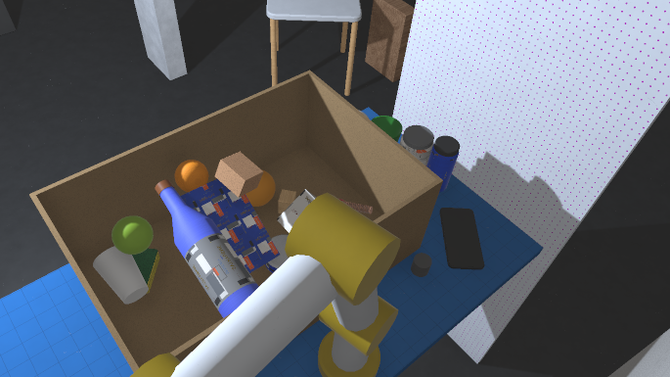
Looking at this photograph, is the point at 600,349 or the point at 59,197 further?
the point at 600,349

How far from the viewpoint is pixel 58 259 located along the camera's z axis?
198.2 centimetres

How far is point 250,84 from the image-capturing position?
274.4cm

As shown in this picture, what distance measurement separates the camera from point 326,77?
2.826m

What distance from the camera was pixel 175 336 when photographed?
0.949 meters

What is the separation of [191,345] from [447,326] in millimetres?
511

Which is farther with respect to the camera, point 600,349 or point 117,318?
point 600,349

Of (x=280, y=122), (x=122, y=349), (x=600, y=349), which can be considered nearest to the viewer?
(x=122, y=349)

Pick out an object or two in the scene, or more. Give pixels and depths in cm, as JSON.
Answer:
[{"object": "bottle", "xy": [207, 253], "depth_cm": 85.3}, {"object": "jar", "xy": [443, 158], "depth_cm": 113.8}, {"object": "phone", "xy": [461, 239], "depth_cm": 113.4}, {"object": "cylinder", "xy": [421, 264], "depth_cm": 105.3}]

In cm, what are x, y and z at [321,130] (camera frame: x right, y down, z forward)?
(-3.3, -13.4, 120.8)

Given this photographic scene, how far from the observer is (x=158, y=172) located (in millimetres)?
1024

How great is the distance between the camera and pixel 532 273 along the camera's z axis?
1.396m

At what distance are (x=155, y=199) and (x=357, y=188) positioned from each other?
44.4cm

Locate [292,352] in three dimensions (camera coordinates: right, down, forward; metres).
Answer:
(-0.078, 0.301, 0.949)

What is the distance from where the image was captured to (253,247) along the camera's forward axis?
99.9 centimetres

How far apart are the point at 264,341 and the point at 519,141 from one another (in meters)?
0.906

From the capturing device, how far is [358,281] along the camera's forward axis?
506mm

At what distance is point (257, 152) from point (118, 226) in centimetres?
37.2
